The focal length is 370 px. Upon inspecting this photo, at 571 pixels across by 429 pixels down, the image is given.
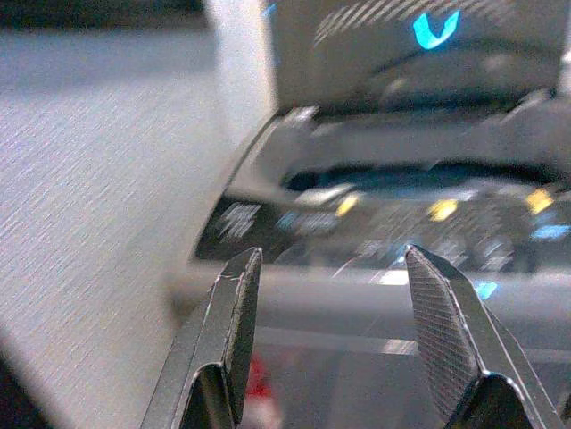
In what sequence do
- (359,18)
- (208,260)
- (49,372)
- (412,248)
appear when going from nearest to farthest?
1. (412,248)
2. (208,260)
3. (49,372)
4. (359,18)

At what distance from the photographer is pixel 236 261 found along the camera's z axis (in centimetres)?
10.0

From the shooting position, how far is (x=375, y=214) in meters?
0.314

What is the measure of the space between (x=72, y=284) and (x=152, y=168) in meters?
0.202

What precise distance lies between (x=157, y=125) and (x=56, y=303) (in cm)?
29.1

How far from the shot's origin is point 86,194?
442mm

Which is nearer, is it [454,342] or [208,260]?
[454,342]

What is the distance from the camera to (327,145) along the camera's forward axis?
22.70 inches

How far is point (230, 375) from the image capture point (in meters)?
0.072

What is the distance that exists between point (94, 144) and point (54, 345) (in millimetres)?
241

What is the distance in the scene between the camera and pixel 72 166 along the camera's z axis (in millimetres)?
422

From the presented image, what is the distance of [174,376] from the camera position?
0.220 feet

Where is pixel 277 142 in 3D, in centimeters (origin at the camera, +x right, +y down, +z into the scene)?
(-1.6, -10.6, 53.9)

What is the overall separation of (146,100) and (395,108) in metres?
0.381

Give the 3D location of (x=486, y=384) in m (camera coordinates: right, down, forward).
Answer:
(0.037, 0.031, 0.067)

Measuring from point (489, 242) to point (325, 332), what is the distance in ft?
0.475

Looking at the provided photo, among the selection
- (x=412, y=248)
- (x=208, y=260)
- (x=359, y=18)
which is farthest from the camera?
(x=359, y=18)

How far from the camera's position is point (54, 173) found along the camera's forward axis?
40.2 cm

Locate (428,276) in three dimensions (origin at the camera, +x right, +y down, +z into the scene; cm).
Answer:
(3.7, 1.6, 9.4)

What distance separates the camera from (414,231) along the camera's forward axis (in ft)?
0.962

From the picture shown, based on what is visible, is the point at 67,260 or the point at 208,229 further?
the point at 67,260

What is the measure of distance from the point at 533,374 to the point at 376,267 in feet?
0.698

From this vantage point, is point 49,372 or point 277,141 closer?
point 49,372
